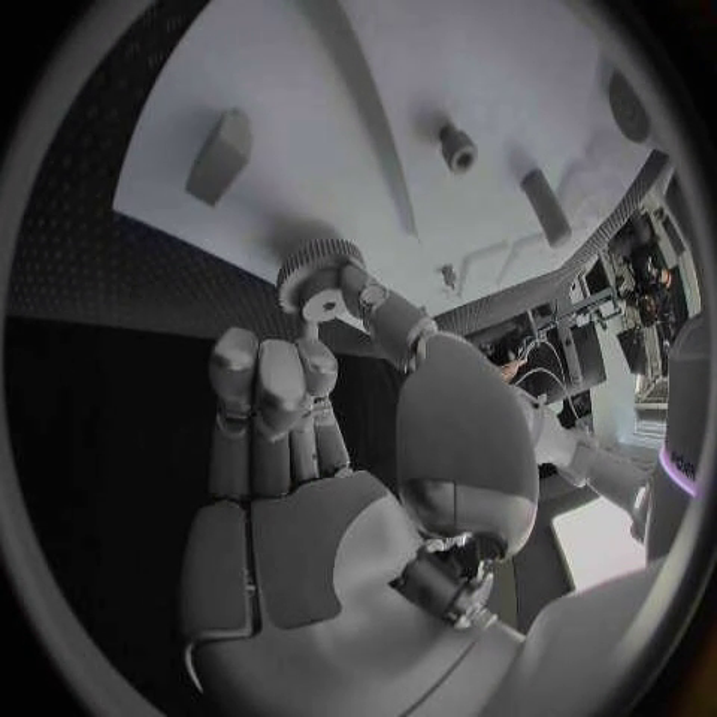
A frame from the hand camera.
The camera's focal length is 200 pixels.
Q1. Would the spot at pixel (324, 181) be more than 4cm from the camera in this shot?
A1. Yes

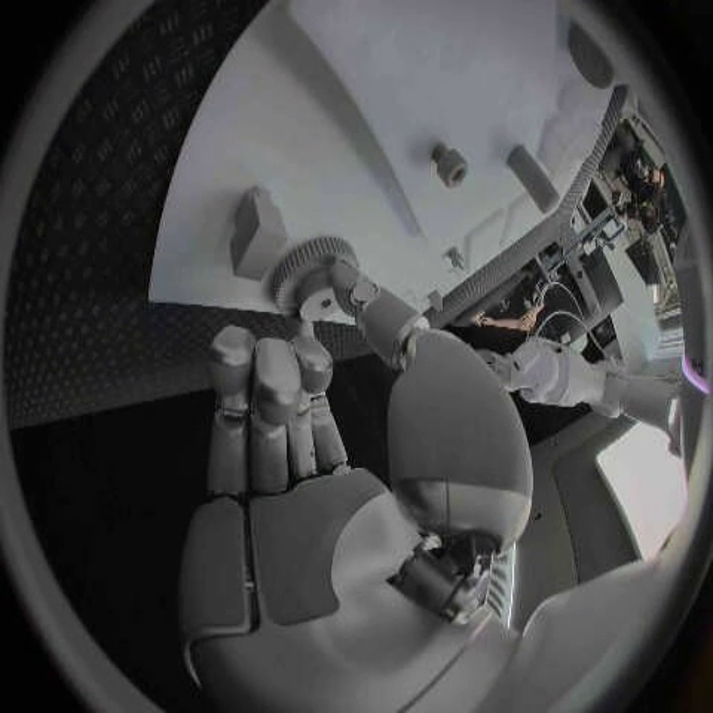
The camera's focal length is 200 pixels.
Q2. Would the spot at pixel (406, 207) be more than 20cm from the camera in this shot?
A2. No

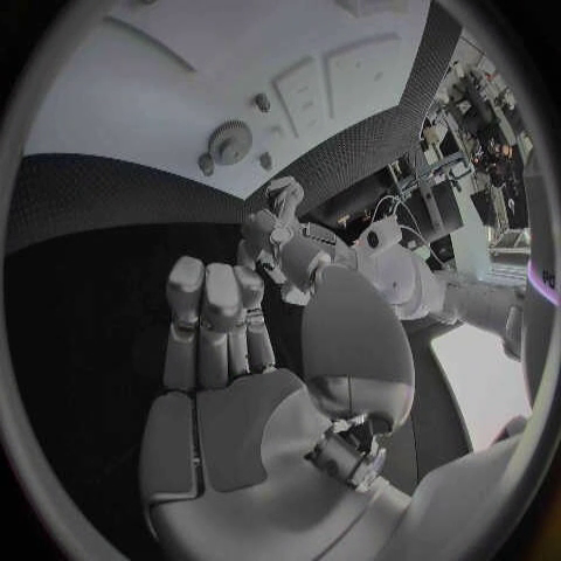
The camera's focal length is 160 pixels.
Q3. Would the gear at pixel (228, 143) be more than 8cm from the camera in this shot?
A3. Yes

